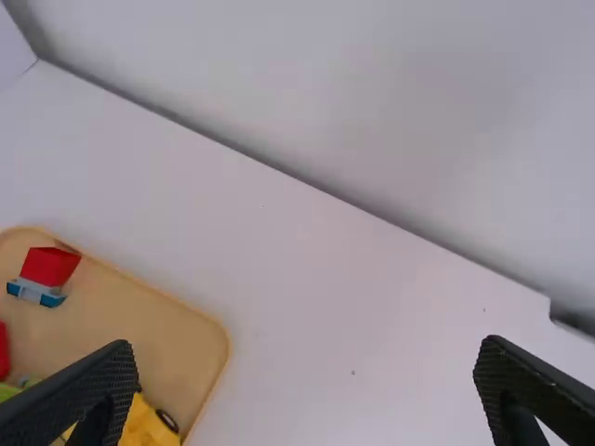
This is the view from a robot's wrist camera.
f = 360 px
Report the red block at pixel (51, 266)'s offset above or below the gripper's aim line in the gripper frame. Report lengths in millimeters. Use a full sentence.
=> In the end effector's frame, the vertical correction needed to align with the red block at pixel (51, 266) is 113 mm down.
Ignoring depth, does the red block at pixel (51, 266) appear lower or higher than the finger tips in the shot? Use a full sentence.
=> The red block at pixel (51, 266) is higher in the shot.
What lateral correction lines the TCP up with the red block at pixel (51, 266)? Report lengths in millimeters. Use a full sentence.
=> The left/right gap between the gripper fingers and the red block at pixel (51, 266) measures 243 mm left.
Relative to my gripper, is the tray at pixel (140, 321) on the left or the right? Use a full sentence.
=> For alignment with the tray at pixel (140, 321), the direction of travel is left.
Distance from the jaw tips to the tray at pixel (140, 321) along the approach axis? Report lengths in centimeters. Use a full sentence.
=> Depth-wise, along the approach, the tray at pixel (140, 321) lies in front of the fingers by 21.1 cm.
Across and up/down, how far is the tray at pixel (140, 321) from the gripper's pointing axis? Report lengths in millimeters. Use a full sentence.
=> To line the gripper up with the tray at pixel (140, 321) in its own frame, it should move 164 mm left and 170 mm down.
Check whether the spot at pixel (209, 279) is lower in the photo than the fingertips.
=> No.
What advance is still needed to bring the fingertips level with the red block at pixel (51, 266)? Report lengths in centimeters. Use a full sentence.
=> Projected onto the approach axis, the distance from the fingertips to the red block at pixel (51, 266) comes to 22.2 cm.
